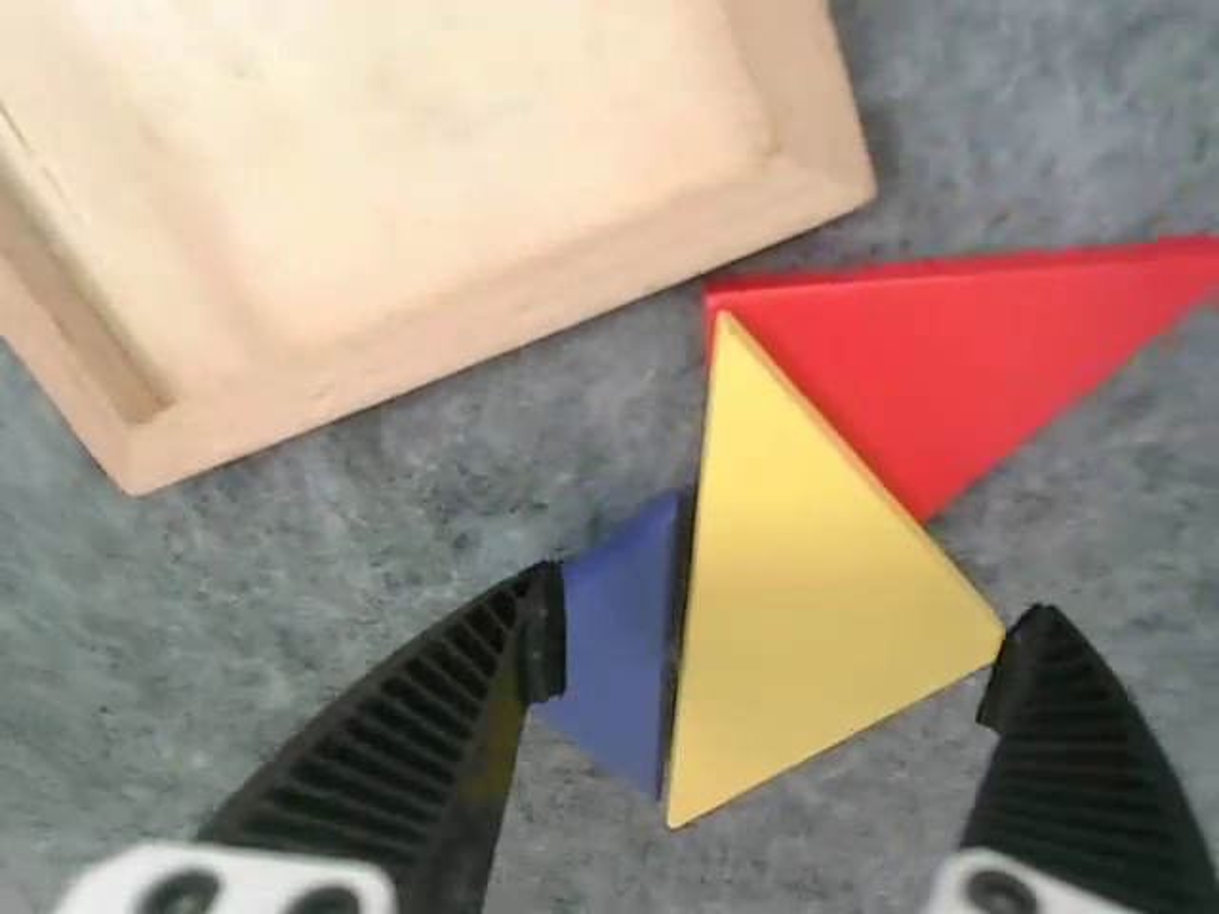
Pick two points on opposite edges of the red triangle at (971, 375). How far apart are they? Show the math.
True span ≈ 3.4 cm
Edge pixels: (959, 258), (982, 473)
Span in pixels = sqrt((982 - 959)^2 + (473 - 258)^2) = 216 px
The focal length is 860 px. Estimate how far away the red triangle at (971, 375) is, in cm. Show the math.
Depth = focal length * true span / span in pixels = 860 * 3.4 / 216 = 13.5 cm
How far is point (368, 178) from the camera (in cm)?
12.2
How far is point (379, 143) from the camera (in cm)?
12.1
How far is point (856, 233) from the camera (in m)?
0.125
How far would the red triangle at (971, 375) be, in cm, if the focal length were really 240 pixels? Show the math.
Depth = focal length * true span / span in pixels = 240 * 3.4 / 216 = 3.8 cm
